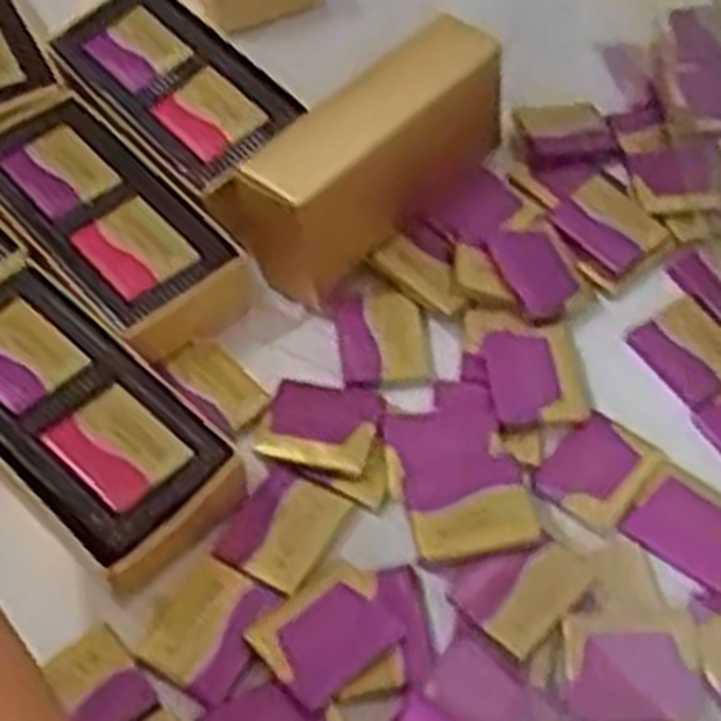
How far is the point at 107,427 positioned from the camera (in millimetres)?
399

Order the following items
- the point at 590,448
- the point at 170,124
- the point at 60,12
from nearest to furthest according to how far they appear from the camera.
the point at 590,448 → the point at 170,124 → the point at 60,12

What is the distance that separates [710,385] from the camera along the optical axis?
44.4 cm

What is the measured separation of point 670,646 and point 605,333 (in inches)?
5.05

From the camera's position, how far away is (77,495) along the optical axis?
0.390 m

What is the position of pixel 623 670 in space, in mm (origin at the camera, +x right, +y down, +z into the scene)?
(79, 92, 371)

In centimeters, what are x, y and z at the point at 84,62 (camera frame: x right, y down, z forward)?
(-11.3, -12.2, 50.2)

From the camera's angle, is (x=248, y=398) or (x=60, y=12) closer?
(x=248, y=398)

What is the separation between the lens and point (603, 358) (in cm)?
45.3

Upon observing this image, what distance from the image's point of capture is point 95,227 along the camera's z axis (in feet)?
1.490

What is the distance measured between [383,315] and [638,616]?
5.74 inches

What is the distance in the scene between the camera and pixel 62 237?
452 millimetres

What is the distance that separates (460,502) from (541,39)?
26.7 centimetres

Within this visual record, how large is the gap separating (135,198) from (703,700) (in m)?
0.262

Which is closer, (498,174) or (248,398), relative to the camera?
(248,398)

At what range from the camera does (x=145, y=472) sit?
39.4 centimetres

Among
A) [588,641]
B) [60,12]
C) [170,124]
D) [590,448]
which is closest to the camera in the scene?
[588,641]

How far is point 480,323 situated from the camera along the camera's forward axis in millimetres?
452

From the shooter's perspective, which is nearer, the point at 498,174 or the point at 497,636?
the point at 497,636

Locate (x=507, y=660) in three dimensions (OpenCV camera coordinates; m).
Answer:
(0.044, 0.090, 0.376)

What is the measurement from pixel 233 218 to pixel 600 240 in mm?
142

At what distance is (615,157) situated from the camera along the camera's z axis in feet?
1.641

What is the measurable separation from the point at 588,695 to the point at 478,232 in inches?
7.18
